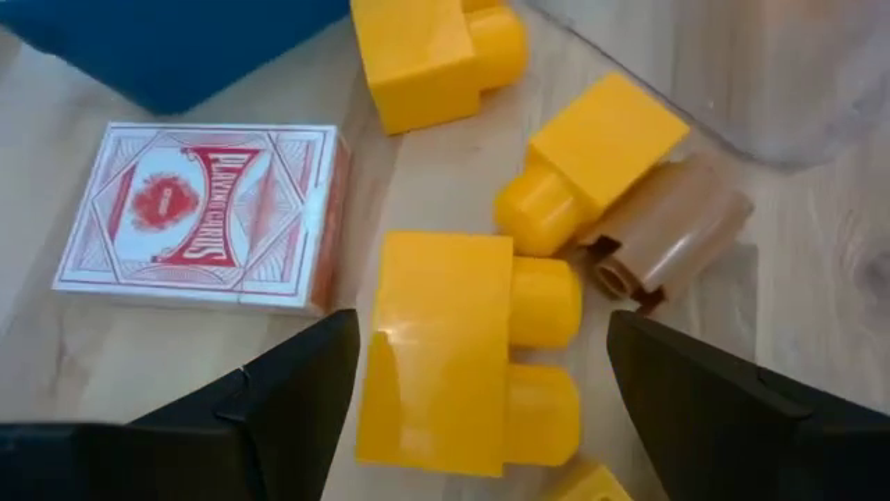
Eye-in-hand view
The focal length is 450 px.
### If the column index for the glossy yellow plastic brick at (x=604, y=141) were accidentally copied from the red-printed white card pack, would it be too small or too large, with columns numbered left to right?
too small

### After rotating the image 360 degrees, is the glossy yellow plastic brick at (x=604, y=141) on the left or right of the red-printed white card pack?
right

